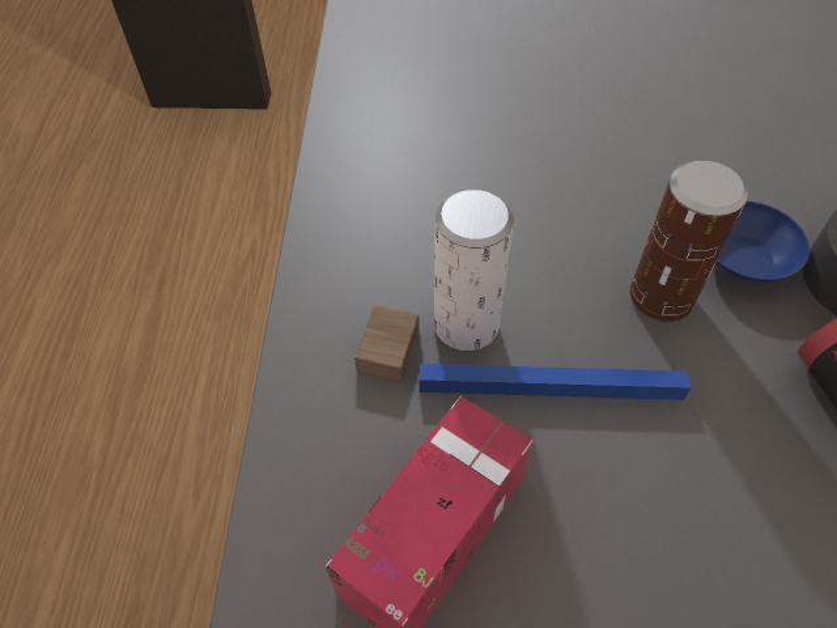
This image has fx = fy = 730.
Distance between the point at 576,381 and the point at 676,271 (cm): 11.1
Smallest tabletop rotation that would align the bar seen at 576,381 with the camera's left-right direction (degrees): 2
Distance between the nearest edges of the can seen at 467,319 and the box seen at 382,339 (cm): 1.2
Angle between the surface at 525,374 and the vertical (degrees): 90
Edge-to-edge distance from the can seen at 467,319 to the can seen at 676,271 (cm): 11.4
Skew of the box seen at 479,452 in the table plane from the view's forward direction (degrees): 37
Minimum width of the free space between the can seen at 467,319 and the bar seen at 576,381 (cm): 2.2
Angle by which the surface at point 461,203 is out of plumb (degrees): 90
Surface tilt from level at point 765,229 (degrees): 46
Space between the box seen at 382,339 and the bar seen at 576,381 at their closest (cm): 1.2
